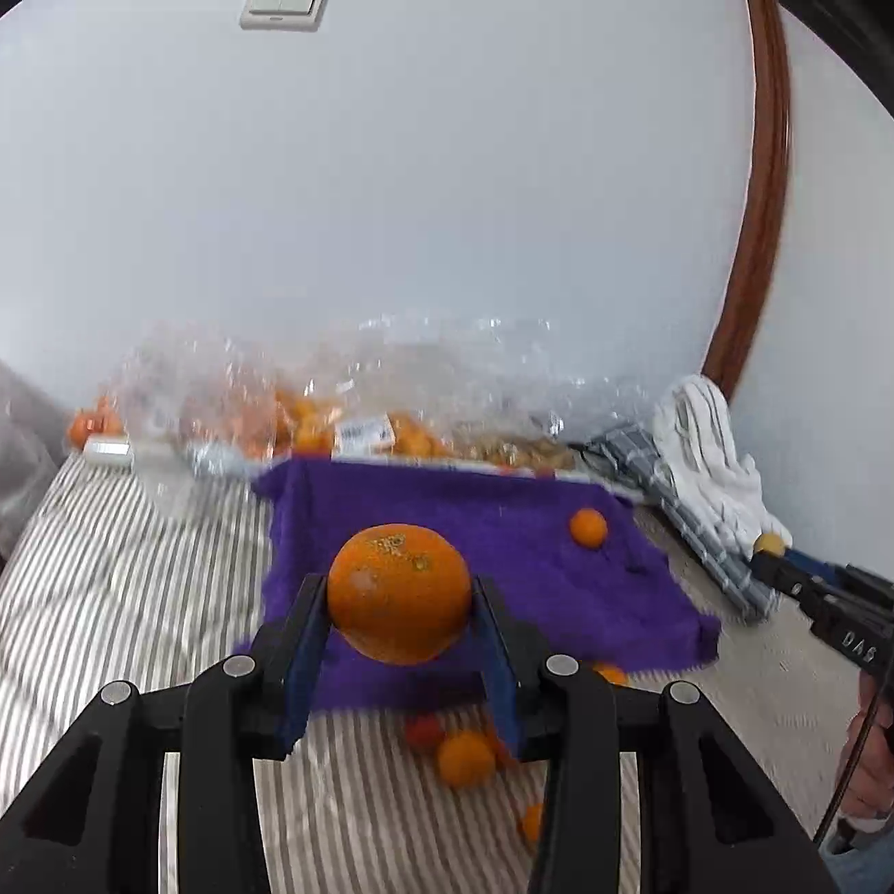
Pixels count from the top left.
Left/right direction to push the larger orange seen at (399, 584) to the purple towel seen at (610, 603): right.
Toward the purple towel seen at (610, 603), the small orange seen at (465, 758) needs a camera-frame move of 149 mm to the right, 37 mm up and 141 mm forward.
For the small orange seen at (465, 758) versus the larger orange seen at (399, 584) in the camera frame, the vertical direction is down.
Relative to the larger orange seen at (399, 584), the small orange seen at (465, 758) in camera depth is farther.
